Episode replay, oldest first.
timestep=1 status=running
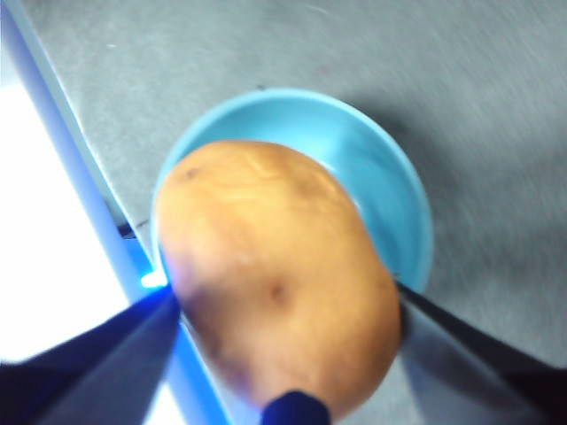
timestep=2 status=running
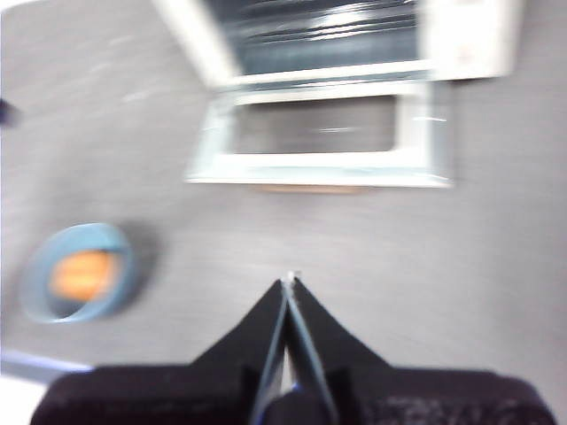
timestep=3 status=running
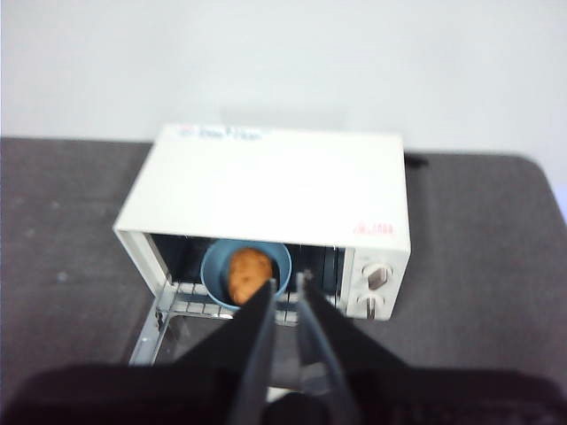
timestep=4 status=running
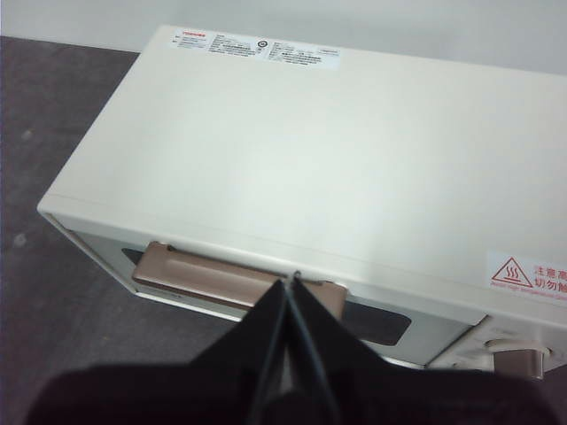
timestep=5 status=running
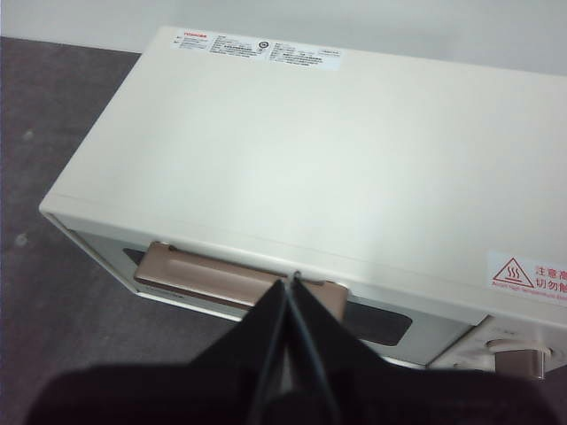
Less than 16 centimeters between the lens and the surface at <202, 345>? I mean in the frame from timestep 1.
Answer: yes
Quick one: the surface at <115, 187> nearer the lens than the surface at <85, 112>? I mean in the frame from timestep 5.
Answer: yes
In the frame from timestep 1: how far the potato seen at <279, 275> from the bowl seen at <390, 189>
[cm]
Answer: 13.4
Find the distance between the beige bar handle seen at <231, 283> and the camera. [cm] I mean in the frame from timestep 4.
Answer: 24.5
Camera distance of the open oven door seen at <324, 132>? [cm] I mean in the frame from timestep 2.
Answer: 53.2
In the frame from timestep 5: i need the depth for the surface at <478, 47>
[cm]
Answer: 52.4
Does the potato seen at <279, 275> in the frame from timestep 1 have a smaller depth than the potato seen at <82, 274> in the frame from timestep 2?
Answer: yes
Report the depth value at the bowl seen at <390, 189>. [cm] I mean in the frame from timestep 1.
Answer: 20.6
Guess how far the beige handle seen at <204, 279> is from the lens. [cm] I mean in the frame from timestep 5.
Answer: 24.8
